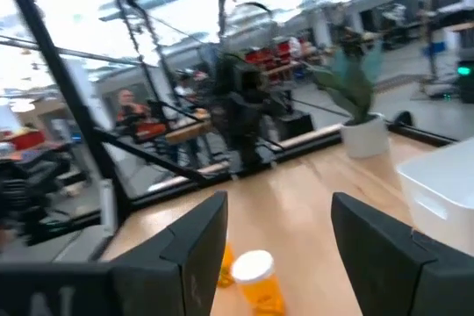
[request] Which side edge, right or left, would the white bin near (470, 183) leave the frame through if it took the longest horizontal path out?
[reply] left
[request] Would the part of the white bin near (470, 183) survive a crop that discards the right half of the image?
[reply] no
